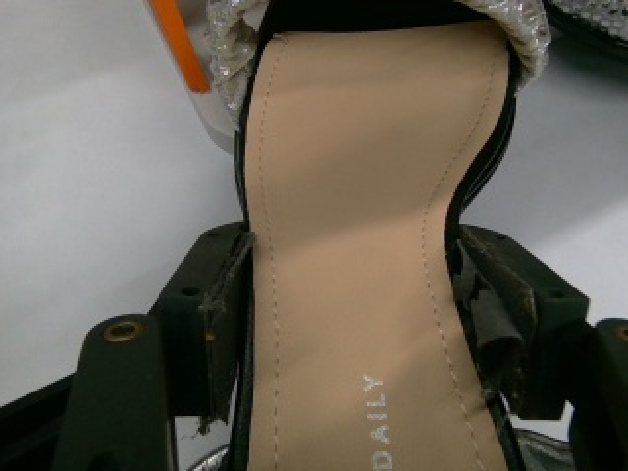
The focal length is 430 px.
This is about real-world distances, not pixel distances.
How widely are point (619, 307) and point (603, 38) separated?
3.86 inches

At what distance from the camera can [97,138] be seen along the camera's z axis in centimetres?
16.7

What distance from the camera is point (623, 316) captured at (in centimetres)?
14.3

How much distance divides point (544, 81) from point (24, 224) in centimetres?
21.3

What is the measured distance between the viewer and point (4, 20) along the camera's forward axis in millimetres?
190

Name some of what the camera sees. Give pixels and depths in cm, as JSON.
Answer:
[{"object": "glittery silver toe strap", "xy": [228, 46], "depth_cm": 11.0}]

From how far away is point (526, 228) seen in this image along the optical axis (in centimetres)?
15.4

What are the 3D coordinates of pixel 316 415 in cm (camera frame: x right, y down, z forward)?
(0.1, 3.0, 7.2)

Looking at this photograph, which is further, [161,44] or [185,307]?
[161,44]

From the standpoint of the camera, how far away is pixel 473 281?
0.287 ft

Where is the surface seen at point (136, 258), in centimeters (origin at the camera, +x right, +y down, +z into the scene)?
(-6.2, 0.8, 14.9)

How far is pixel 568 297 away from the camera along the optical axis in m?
0.069

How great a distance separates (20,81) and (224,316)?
16.8 centimetres

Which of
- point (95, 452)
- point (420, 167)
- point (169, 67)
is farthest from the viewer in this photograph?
point (169, 67)

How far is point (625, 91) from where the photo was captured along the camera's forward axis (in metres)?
0.178

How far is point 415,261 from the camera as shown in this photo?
88 millimetres

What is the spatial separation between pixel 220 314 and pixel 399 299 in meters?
0.034
